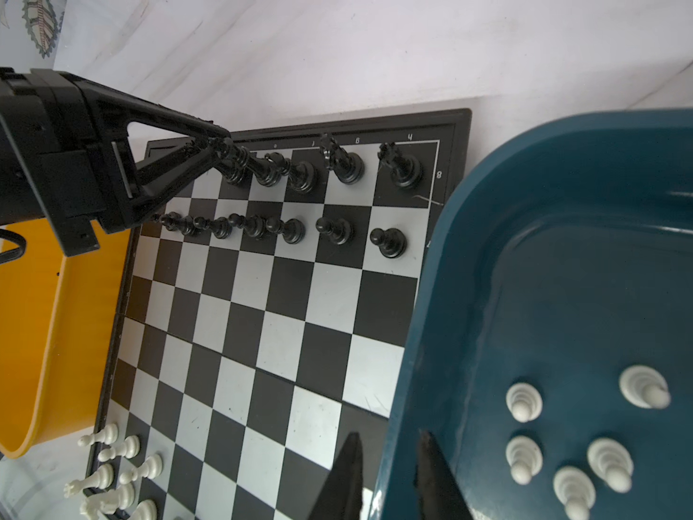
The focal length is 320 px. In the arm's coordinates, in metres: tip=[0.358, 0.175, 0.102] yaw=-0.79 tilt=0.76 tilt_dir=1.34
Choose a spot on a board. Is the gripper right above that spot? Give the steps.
Board: pixel (257, 344)
Spot straight below the gripper: (425, 416)
Error right in the picture ≈ -0.130 m
Error up in the picture ≈ 0.021 m
Picture right, in the arm's axes = (cos(yaw), sin(yaw)) = (cos(-0.79), sin(-0.79)) = (0.704, -0.710)
Picture up, in the arm's axes = (-sin(yaw), cos(yaw)) = (0.710, 0.704)
Move = error right × picture right + error up × picture up = -0.130 × (0.704, -0.710) + 0.021 × (0.710, 0.704) = (-0.077, 0.107) m
New position = tip + move = (0.358, 0.175) + (-0.077, 0.107) = (0.281, 0.282) m
Distance to move = √((-0.077)² + 0.107²) = 0.132 m
Lined up (within 0.02 m)? 0.132 ≥ 0.02, so no
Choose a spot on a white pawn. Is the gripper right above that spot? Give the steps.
White pawn: pixel (100, 480)
Spot straight below the gripper: (425, 416)
Error right in the picture ≈ -0.304 m
Error up in the picture ≈ -0.090 m
Picture right, in the arm's axes = (cos(yaw), sin(yaw)) = (cos(-0.79), sin(-0.79)) = (0.704, -0.710)
Picture up, in the arm's axes = (-sin(yaw), cos(yaw)) = (0.710, 0.704)
Move = error right × picture right + error up × picture up = -0.304 × (0.704, -0.710) + (-0.090) × (0.710, 0.704) = (-0.278, 0.152) m
New position = tip + move = (0.358, 0.175) + (-0.278, 0.152) = (0.080, 0.327) m
Distance to move = √((-0.278)² + 0.152²) = 0.317 m
Lined up (within 0.02 m)? 0.317 ≥ 0.02, so no
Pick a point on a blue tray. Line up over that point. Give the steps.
Blue tray: pixel (636, 237)
Spot straight below the gripper: (425, 416)
Error right in the picture ≈ 0.085 m
Error up in the picture ≈ 0.069 m
Picture right, in the arm's axes = (cos(yaw), sin(yaw)) = (cos(-0.79), sin(-0.79)) = (0.704, -0.710)
Picture up, in the arm's axes = (-sin(yaw), cos(yaw)) = (0.710, 0.704)
Move = error right × picture right + error up × picture up = 0.085 × (0.704, -0.710) + 0.069 × (0.710, 0.704) = (0.109, -0.012) m
New position = tip + move = (0.358, 0.175) + (0.109, -0.012) = (0.467, 0.163) m
Distance to move = √(0.109² + (-0.012)²) = 0.110 m
Lined up already (within 0.02 m)? 0.110 ≥ 0.02, so no
